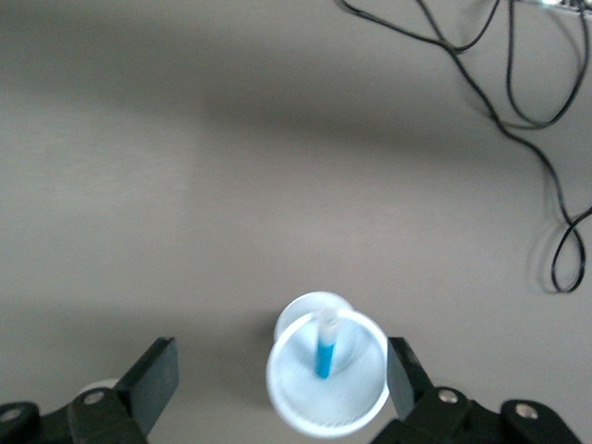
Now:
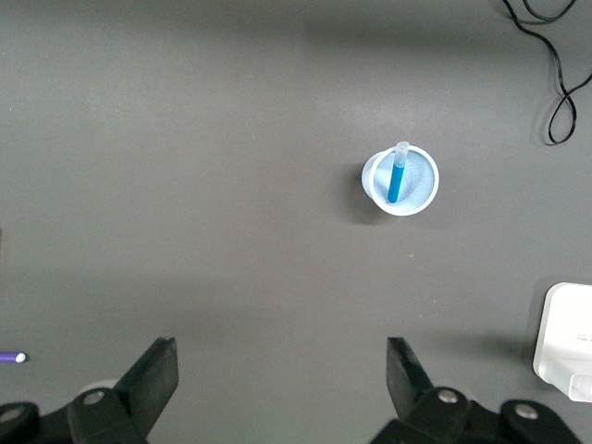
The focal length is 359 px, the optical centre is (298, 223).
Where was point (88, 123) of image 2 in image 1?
out of view
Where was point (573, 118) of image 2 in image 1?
[582, 259]
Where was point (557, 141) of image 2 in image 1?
[562, 289]
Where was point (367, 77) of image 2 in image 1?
[292, 180]
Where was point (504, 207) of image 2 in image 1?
[494, 384]
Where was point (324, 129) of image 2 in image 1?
[221, 254]
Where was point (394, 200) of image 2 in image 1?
[326, 375]
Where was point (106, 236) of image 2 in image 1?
out of view
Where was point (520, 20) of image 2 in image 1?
[503, 122]
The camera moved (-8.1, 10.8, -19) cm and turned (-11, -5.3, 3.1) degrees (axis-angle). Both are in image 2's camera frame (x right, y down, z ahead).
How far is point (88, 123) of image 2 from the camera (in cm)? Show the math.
Match in image 1: out of view, so can't triangulate
Depth: about 54.4 cm
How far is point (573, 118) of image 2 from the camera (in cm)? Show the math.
Match in image 1: (582, 259)
Lens distortion: small
With the camera's turn undone = (582, 259) rotated by (11, 5.3, -3.1) degrees = (641, 172)
Disparity in x = 641 - 573 = 68 px
Pixels from centre = 641 - 298 = 343 px
Depth = (focal length * move right - pixels from centre * move ahead) / disparity = (359 * (-8.1) - 343 * (-19)) / 68 = (-2907.9 - (-6517)) / 68 = 3609.1 / 68 = 53.1 cm
